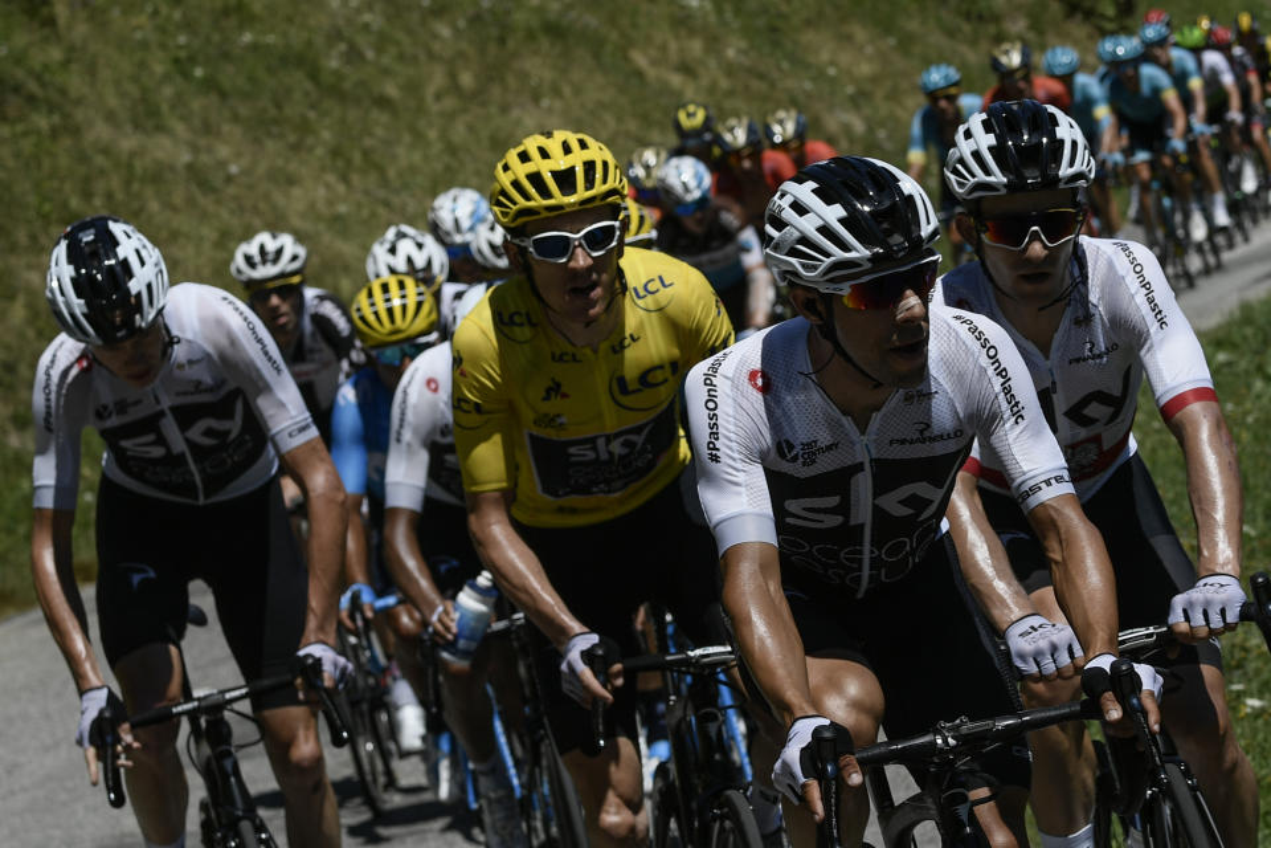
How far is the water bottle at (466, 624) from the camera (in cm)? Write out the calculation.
Endpoints: (485, 570), (458, 665)
True size ≈ 35.1 cm
Size in the image = sqrt((485 - 458)^2 + (665 - 570)^2) = 99 px
Focal length ≈ 3660 px
Distance = focal length * true size / size in the image = 3660 * 35.1 / 99 = 1297.6 cm
